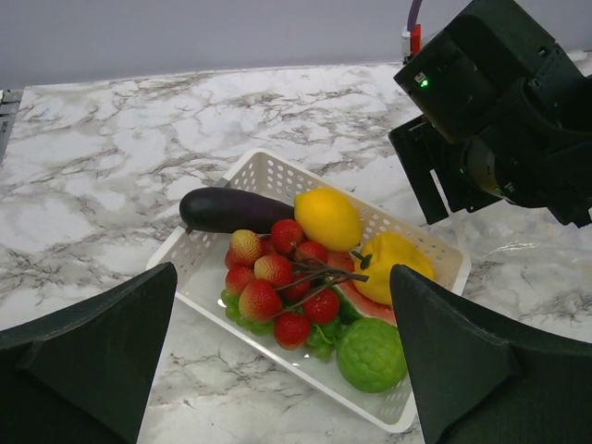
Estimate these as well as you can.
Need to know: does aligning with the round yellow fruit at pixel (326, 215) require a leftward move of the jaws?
No
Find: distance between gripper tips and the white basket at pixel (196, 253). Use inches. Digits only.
12.4
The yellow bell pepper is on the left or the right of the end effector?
right
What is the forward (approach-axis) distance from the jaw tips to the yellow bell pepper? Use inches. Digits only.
6.2
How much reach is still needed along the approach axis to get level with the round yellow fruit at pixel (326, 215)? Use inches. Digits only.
7.4
